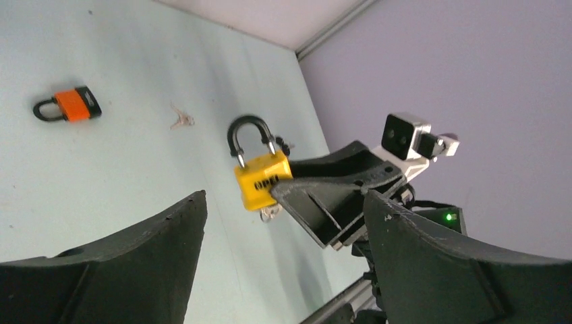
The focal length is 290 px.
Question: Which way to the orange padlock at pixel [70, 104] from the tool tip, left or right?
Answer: Left

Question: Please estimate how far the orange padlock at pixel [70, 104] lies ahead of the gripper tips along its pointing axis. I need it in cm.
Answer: 23 cm

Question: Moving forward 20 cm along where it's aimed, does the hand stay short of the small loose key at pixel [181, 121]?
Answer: Yes

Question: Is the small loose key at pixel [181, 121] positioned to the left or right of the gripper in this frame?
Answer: Left

